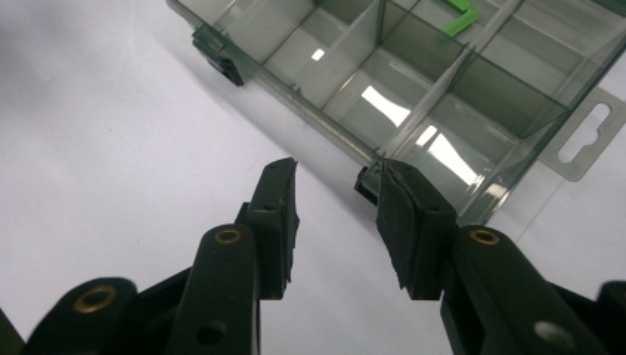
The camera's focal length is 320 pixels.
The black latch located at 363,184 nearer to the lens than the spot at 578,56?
Yep.
